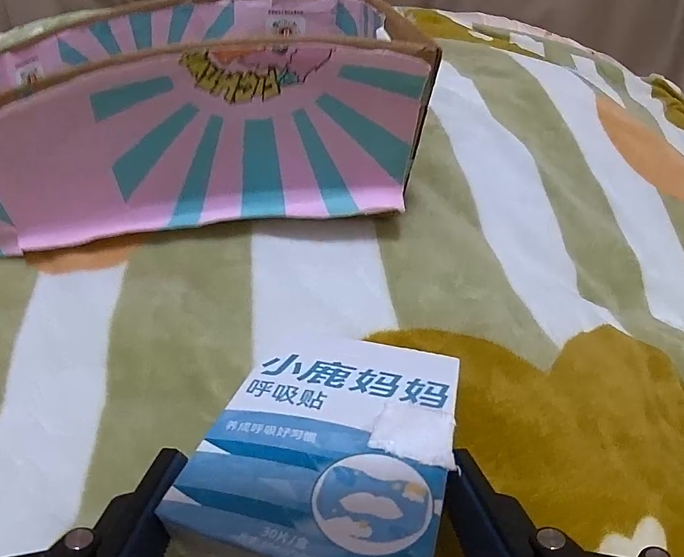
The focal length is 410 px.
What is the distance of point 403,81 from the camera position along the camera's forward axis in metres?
0.17

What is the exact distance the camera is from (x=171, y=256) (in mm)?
200

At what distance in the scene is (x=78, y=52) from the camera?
24.8 cm

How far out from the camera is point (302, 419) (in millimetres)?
104

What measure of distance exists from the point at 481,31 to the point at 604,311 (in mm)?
628

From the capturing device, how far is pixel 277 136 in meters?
0.18

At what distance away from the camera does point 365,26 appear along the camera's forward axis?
0.839 feet

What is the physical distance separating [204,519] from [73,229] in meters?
0.19

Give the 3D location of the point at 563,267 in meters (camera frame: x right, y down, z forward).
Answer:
(0.144, -0.013, 0.239)

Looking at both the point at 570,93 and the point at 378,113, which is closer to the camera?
the point at 378,113

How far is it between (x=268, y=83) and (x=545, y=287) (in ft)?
0.60

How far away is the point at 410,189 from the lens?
0.25 m

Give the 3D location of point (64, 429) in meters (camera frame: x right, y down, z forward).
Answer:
(-0.120, 0.060, 0.137)

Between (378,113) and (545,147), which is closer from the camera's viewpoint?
(378,113)

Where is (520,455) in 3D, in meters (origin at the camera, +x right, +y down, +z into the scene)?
(0.065, 0.059, 0.124)

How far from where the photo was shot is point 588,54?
664mm

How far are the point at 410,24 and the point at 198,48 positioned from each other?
0.12m

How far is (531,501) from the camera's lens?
10.9 cm

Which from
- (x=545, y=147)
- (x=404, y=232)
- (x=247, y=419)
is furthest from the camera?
(x=545, y=147)

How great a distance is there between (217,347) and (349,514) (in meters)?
0.11

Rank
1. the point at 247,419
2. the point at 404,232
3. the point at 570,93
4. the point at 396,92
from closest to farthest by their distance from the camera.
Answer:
the point at 247,419
the point at 396,92
the point at 404,232
the point at 570,93

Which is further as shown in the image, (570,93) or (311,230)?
(570,93)
